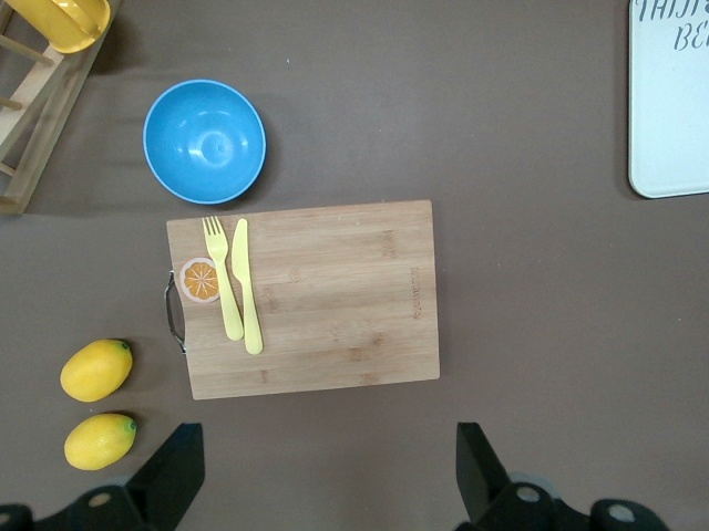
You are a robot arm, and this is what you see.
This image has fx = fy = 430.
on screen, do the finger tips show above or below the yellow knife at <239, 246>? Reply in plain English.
In the camera image, the finger tips are below the yellow knife at <239, 246>.
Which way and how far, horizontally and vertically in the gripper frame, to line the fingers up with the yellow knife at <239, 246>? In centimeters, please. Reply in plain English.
In the end effector's frame, pointing the fingers straight at the yellow knife at <239, 246> calls for a shift of 13.6 cm to the left and 6.0 cm up.
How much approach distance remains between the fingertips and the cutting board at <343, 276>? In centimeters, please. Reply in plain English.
Along the tool axis, the cutting board at <343, 276> sits beyond the tool tip by 38.4 cm.
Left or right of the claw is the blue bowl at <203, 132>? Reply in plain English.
For alignment with the blue bowl at <203, 132>, the direction of travel is left.
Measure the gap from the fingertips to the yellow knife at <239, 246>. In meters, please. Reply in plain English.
The yellow knife at <239, 246> lies roughly 0.401 m from the fingertips.
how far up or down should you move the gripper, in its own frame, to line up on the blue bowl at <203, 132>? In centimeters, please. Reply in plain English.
For the arm to point straight at the blue bowl at <203, 132>, its up/down shift in the gripper's own frame is 19.6 cm up.
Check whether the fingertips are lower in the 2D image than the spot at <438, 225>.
Yes.
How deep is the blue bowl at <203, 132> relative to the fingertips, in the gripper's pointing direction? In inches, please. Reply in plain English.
The approach-axis offset between the TCP and the blue bowl at <203, 132> is 14.2 in.
